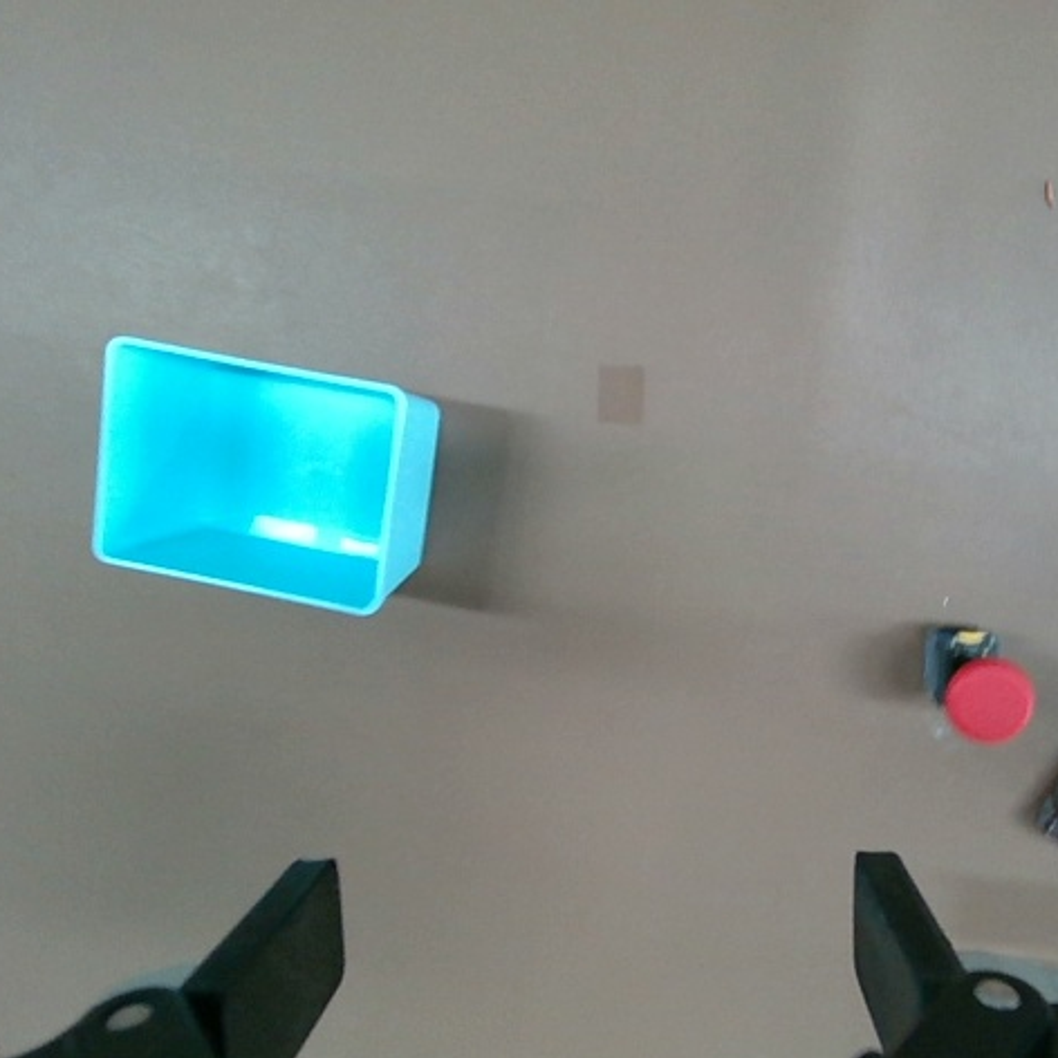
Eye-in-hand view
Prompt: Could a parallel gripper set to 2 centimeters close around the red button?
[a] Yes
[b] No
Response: [b] No

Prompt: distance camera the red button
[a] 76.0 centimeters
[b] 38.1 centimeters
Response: [b] 38.1 centimeters

